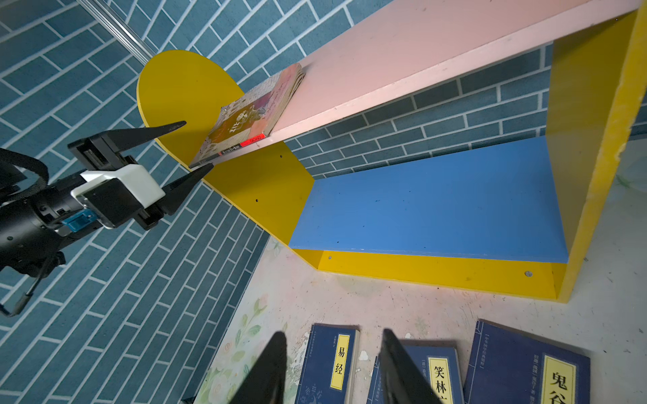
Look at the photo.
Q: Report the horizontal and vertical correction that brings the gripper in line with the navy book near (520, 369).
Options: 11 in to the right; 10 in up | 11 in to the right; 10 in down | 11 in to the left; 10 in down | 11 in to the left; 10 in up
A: 11 in to the right; 10 in down
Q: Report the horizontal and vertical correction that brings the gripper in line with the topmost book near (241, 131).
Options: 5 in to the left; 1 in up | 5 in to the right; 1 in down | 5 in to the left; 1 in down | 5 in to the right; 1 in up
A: 5 in to the left; 1 in up
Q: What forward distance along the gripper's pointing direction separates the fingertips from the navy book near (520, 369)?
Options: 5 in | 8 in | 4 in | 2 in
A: 5 in
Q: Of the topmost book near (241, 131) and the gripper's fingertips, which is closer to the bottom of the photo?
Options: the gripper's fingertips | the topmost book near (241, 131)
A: the gripper's fingertips
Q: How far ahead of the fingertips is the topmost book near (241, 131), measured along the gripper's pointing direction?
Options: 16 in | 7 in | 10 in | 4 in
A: 10 in
